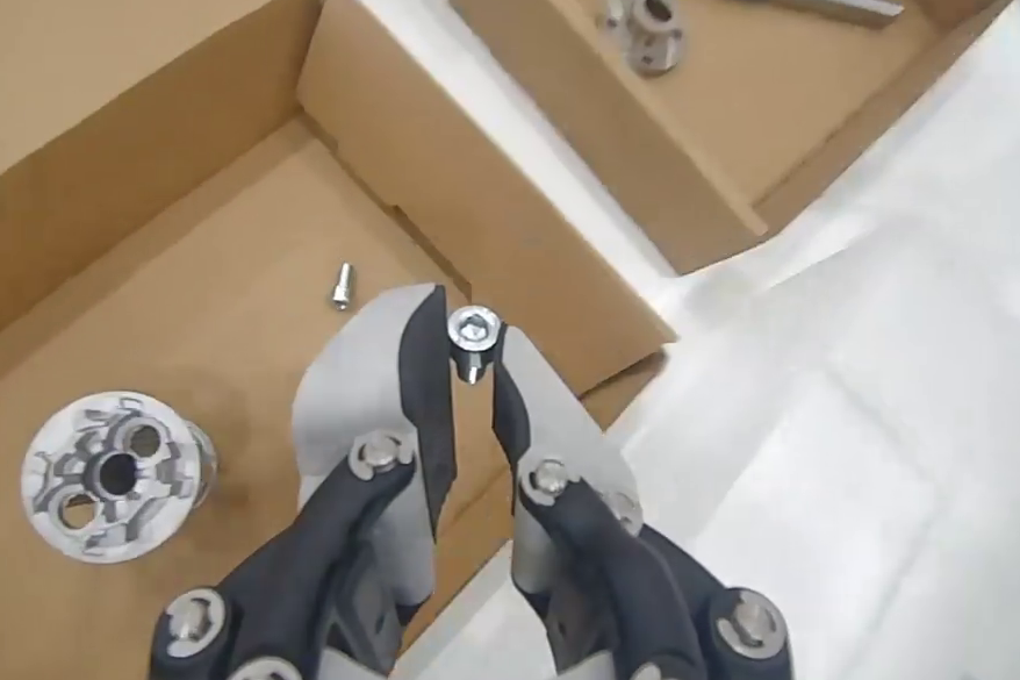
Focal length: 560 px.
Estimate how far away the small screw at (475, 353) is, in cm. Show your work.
Real size ≈ 1.9 cm
Edges: (475, 305), (475, 384)
Size in pixels = 384 - 305 = 79 px
Depth = focal length · real size / size in pixels = 560 · 1.9 / 79 = 13.5 cm
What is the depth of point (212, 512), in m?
0.251
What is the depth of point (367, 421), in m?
0.100
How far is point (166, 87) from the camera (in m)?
0.225
